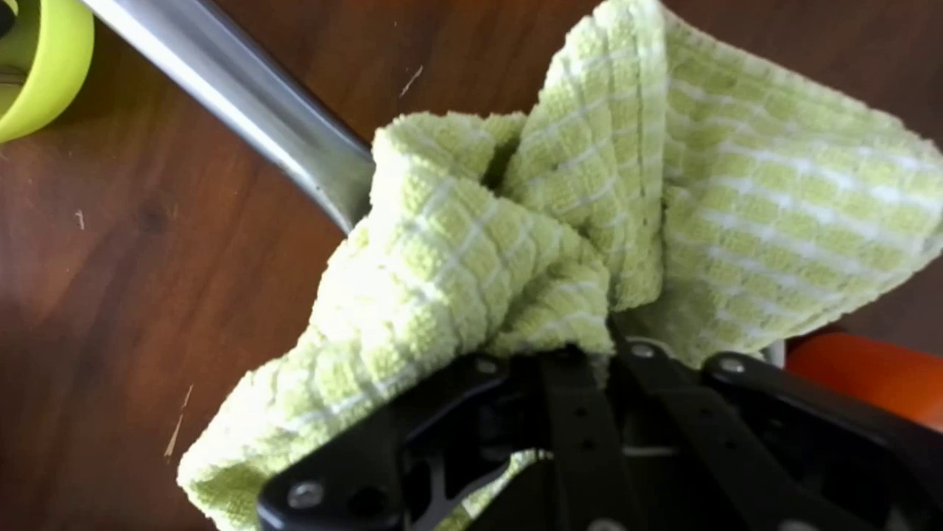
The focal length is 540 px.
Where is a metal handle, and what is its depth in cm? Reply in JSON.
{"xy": [181, 32], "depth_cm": 14.1}
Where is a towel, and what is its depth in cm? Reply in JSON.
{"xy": [698, 198], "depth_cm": 14.5}
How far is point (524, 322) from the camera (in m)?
0.126
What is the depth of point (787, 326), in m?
0.148
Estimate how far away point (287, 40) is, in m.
0.233
